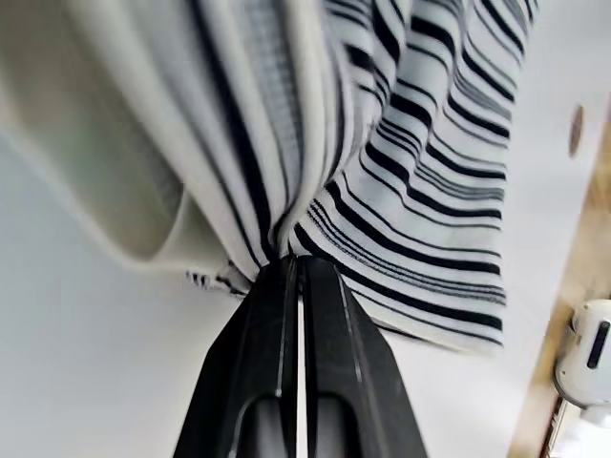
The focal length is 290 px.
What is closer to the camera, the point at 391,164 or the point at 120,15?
the point at 120,15

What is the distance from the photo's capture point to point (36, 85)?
0.077 m

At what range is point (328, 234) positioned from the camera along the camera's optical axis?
10.2 cm

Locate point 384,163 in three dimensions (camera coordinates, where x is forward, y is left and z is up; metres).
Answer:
(0.108, -0.030, 0.030)

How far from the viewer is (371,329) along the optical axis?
0.065 metres

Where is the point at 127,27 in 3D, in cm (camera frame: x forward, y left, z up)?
(7.4, 4.6, 5.6)

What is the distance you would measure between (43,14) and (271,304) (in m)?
0.095

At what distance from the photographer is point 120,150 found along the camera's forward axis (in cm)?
8.4

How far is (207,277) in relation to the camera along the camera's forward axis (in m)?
0.091

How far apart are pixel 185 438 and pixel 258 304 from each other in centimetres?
2.8

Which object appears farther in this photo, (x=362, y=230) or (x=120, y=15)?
(x=362, y=230)

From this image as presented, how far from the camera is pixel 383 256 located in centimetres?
11.2

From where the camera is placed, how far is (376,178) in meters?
0.107

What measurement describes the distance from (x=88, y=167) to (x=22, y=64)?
0.030 meters

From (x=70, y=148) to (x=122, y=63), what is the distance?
0.094 feet

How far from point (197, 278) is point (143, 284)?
0.052 feet

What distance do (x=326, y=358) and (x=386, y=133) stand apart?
84mm

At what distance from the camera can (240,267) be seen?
83 millimetres

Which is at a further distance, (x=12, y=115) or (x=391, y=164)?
(x=391, y=164)

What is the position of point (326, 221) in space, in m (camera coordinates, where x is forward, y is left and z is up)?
(0.100, -0.008, 0.008)

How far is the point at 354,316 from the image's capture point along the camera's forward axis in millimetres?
66
